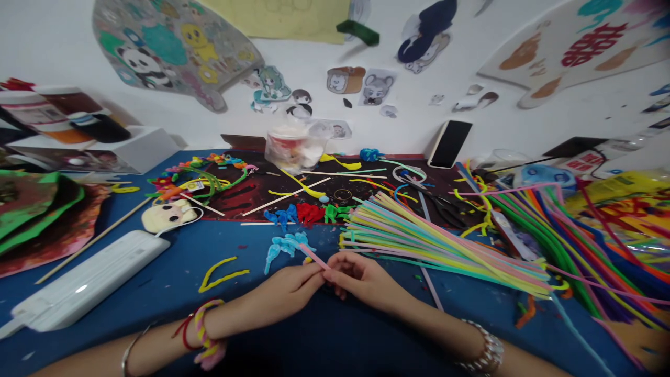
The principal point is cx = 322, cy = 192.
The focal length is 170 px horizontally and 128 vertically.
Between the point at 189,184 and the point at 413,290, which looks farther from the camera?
the point at 189,184

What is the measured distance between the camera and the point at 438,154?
47.3 cm

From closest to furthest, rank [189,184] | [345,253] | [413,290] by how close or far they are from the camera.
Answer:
[345,253] < [413,290] < [189,184]

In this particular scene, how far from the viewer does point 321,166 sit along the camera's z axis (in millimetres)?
467

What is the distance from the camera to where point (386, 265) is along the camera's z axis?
0.942 feet

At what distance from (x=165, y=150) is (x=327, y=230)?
560 mm

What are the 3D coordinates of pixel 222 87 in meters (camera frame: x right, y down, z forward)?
(-0.232, -0.324, 0.384)

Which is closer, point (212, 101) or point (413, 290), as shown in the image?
point (413, 290)

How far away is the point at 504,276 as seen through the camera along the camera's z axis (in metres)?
0.26

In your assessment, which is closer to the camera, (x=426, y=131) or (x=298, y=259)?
(x=298, y=259)

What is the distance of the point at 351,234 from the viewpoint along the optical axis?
0.956ft

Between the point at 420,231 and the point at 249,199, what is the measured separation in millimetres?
345

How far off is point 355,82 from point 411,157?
1.097 ft

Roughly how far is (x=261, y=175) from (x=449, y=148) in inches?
20.83

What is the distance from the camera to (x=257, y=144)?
1.620 ft

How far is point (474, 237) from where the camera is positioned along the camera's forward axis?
0.34 m

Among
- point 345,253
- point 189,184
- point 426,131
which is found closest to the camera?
point 345,253

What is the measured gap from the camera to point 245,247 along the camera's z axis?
0.30 meters

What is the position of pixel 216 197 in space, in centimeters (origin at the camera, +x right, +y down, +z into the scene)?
(-23.4, 1.3, 36.6)

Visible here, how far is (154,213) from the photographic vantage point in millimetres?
300

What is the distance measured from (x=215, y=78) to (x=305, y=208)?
426mm

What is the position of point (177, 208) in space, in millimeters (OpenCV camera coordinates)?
(-277, 40, 316)

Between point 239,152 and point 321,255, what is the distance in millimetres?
451
